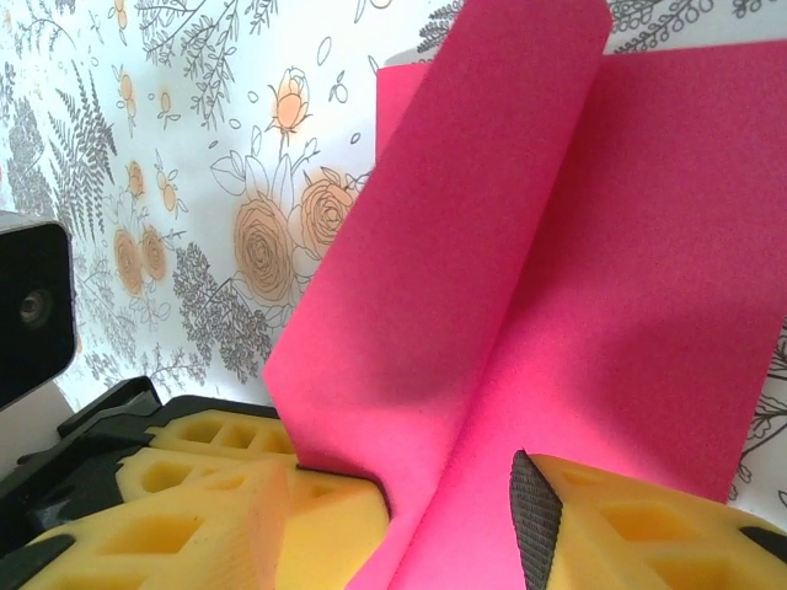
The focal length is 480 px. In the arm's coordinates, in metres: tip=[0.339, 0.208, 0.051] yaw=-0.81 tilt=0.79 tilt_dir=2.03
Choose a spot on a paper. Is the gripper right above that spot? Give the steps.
Paper: pixel (590, 283)
Where the gripper would land: (491, 419)
Offset right in the picture ~ 0.019 m
Offset up in the picture ~ 0.036 m
Picture right, in the arm's axes = (cos(yaw), sin(yaw)) = (cos(-0.81), sin(-0.81)) = (0.689, -0.724)
Picture up, in the arm's axes = (-sin(yaw), cos(yaw)) = (0.724, 0.689)
Move = offset right * picture right + offset up * picture up = 0.019 * (0.689, -0.724) + 0.036 * (0.724, 0.689) = (0.039, 0.011) m
Target = tip + move = (0.339, 0.208) + (0.039, 0.011) = (0.378, 0.219) m
Distance to move = sqrt(0.039**2 + 0.011**2) = 0.041 m
Lined up (within 0.02 m)? 0.041 >= 0.02, so no
